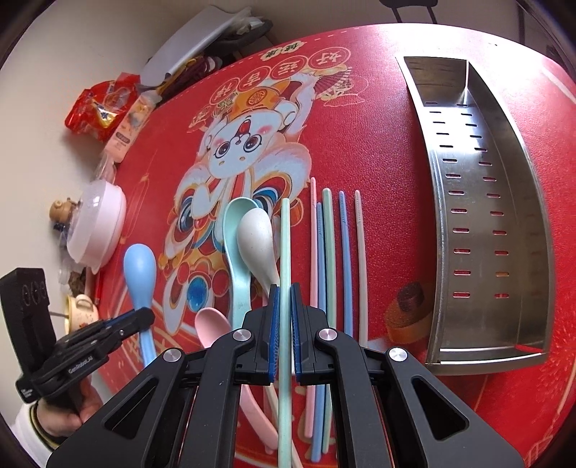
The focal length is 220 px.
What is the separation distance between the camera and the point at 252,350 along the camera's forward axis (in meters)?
0.076

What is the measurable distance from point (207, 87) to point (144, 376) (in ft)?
1.862

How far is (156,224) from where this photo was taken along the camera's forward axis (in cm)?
31.2

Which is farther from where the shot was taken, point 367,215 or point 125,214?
point 125,214

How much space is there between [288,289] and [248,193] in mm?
145

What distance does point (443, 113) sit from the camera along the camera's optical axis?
0.155 meters

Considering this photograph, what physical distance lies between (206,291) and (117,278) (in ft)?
0.884

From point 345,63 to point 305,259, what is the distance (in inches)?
11.21

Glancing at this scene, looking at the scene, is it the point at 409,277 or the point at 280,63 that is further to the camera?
the point at 280,63

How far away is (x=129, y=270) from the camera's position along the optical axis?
0.580 ft

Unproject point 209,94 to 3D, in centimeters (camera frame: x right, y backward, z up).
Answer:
(-16.5, -39.5, 32.1)

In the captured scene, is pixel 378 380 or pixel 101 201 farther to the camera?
pixel 101 201

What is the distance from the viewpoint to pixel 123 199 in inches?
15.33

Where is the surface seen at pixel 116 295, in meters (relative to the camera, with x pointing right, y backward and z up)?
(-0.322, -0.328, -0.107)

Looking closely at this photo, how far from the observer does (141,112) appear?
573 millimetres

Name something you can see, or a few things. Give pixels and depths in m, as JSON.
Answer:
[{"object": "green chopstick", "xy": [285, 244], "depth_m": 0.136}, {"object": "cream spoon", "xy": [257, 244], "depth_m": 0.177}, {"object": "teal spoon", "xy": [234, 259], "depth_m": 0.195}, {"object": "pink spoon", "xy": [212, 324], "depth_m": 0.184}]

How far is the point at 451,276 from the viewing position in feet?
0.403

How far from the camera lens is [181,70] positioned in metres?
0.562
